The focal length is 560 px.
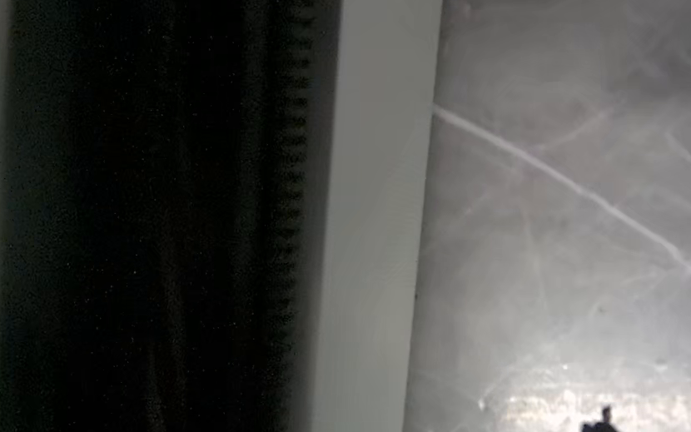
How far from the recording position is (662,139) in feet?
0.45

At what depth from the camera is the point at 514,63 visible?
14.7cm

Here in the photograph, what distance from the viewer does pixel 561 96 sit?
0.14 meters

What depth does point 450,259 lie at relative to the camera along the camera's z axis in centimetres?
17.4

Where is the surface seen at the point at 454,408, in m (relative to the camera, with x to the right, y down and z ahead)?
(0.037, 0.057, 0.190)

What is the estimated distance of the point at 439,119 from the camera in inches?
6.35

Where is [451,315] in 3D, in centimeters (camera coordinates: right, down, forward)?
(3.5, 2.8, 18.0)

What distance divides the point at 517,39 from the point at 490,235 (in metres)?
0.05

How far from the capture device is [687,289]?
0.14 metres

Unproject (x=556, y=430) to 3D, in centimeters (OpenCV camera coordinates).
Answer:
(6.5, 6.0, 17.6)

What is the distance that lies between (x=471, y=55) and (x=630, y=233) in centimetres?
6.2

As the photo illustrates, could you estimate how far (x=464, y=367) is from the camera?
0.603 feet

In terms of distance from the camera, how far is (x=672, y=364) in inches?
6.05

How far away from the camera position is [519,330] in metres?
0.17
